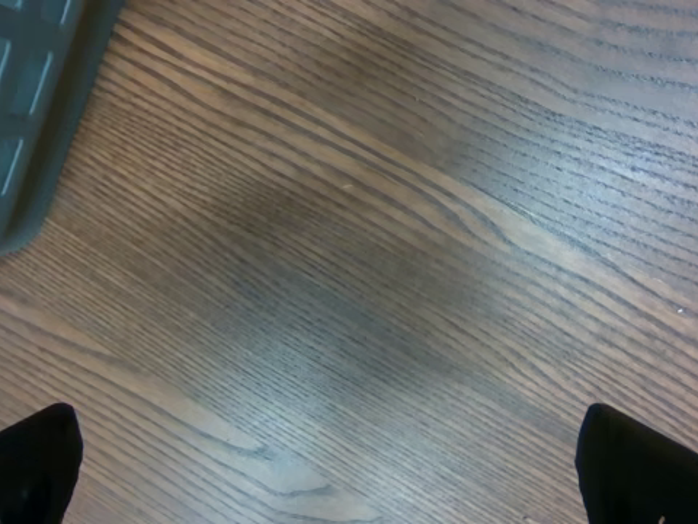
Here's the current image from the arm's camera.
depth of the point at (x=365, y=497) = 0.241 meters
depth of the point at (x=287, y=315) = 0.230 meters
depth of the point at (x=325, y=149) = 0.213 meters
